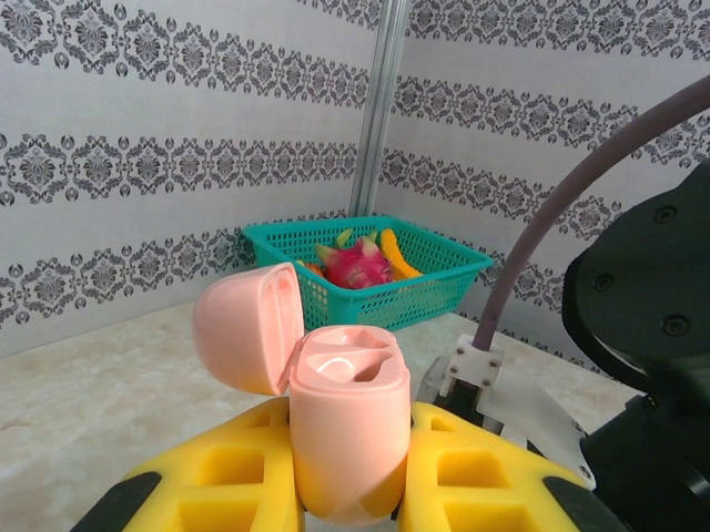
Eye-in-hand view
Planning a pinch grasp on the lid: how wide is it?
2.3 cm.
How far is the lid at (250, 326) located from the pink charging case at (346, 438)?
(A) 3.0 cm
(B) 4.9 cm
(C) 1.8 cm
A
